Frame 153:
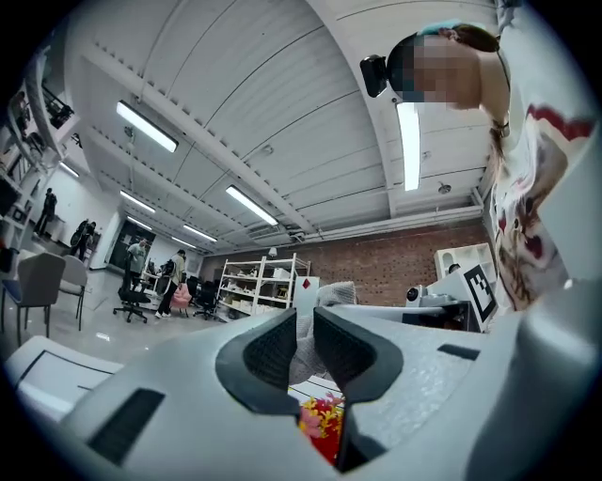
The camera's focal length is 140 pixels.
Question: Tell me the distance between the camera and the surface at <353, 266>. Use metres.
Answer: 2.94 m

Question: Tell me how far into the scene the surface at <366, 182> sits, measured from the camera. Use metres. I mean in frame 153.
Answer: 2.21 m

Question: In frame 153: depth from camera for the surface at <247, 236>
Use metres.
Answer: 4.30 m

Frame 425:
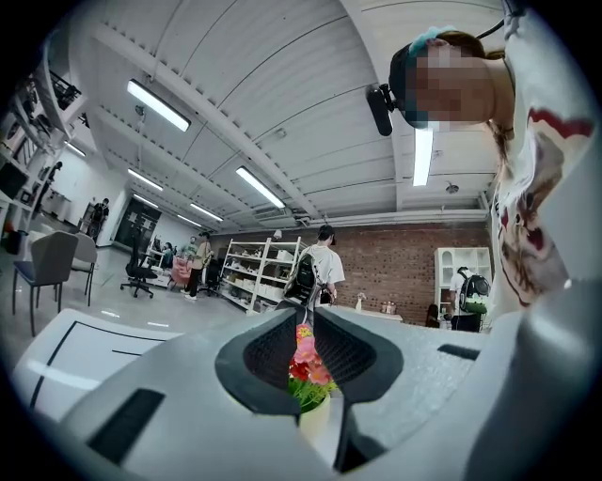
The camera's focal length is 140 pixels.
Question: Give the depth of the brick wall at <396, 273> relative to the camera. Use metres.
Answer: 2.45 m

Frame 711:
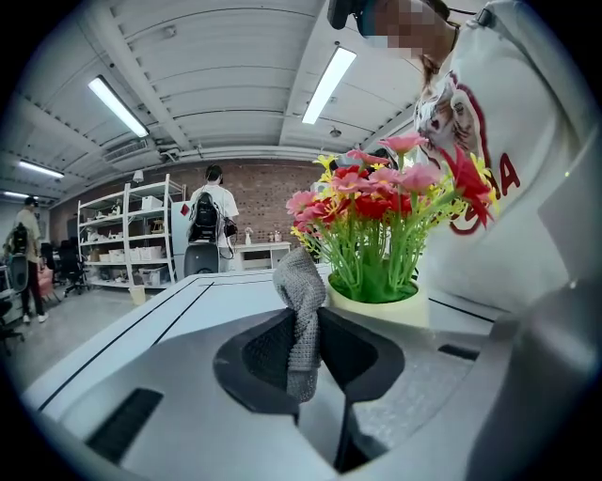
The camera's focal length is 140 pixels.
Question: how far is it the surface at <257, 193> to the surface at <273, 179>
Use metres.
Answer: 0.46 m

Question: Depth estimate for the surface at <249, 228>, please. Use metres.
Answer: 2.64 m

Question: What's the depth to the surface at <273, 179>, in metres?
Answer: 2.89 m

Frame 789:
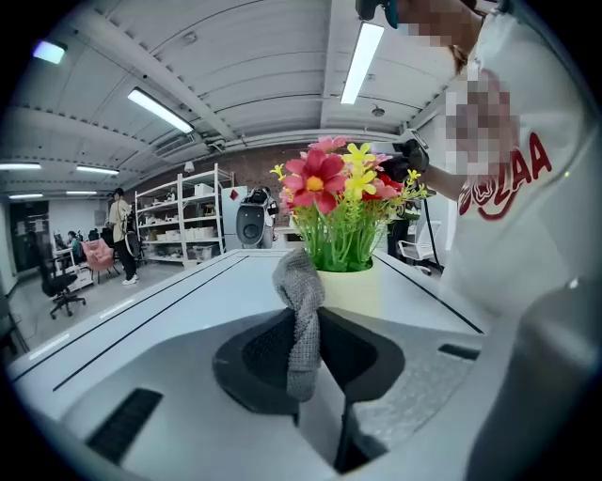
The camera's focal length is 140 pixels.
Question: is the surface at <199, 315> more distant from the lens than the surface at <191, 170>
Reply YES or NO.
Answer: NO

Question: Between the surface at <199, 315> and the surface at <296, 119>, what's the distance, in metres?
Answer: 3.38 m

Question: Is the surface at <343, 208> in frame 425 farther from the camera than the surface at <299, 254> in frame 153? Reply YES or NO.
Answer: NO

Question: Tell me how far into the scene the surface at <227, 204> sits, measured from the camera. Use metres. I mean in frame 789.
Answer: 2.44 m

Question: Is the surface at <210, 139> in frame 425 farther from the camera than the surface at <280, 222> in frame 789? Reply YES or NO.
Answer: NO

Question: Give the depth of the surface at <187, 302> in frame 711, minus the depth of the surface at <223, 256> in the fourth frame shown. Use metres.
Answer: -0.27 m

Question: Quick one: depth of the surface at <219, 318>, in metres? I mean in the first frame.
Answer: 3.78 m

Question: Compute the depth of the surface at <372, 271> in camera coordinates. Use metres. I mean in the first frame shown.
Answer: 2.66 m

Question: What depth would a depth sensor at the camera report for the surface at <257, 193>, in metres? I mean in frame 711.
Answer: 2.82 m

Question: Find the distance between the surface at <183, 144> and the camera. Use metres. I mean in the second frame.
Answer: 2.04 m

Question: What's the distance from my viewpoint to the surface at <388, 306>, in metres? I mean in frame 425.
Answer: 2.19 m

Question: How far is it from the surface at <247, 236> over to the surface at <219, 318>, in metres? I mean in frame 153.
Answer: 2.80 m

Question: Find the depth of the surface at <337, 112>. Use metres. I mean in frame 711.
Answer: 1.93 m

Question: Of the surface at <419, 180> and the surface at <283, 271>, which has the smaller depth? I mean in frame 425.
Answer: the surface at <419, 180>

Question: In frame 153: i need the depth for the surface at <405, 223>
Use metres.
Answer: 2.44 m

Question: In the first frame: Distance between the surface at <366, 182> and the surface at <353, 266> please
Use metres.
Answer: 1.72 m

